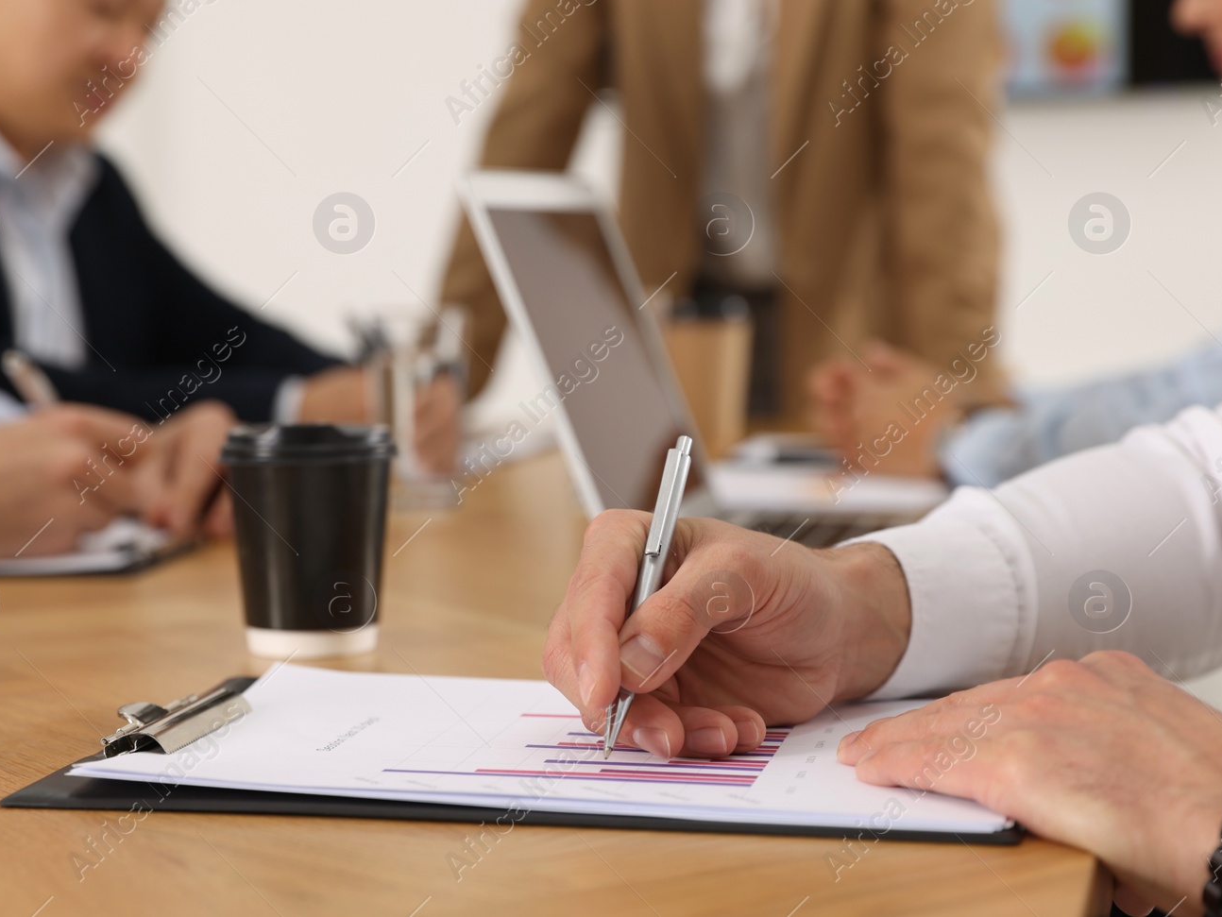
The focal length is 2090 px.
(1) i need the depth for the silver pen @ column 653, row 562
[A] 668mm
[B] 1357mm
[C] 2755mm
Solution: A
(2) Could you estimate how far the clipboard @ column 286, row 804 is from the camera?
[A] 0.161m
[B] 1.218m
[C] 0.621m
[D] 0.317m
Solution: C
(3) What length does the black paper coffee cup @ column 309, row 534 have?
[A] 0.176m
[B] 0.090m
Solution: B
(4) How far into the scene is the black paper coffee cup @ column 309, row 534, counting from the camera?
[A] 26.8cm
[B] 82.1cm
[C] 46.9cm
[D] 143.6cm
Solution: B
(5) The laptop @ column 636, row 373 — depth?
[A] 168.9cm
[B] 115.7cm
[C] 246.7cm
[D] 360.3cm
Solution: B
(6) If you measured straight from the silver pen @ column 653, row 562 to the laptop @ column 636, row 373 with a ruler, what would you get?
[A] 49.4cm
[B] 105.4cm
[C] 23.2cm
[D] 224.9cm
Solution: A
